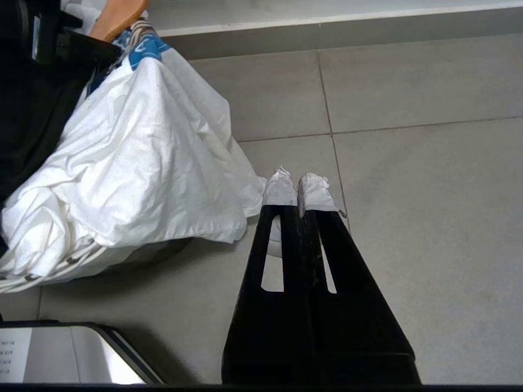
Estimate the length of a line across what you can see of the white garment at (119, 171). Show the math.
Real size ≈ 17.7 cm
Endpoints: (103, 81), (133, 245)
Size in the image = √((133 - 103)² + (245 - 81)²) = 167 px
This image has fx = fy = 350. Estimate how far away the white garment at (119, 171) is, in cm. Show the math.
Depth = focal length × real size / size in the image = 350 × 17.7 / 167 = 37.1 cm
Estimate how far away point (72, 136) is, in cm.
39.0
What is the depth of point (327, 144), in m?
0.783
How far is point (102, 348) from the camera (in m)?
0.405
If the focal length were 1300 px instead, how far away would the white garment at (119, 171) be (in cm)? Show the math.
Depth = focal length × real size / size in the image = 1300 × 17.7 / 167 = 137.8 cm
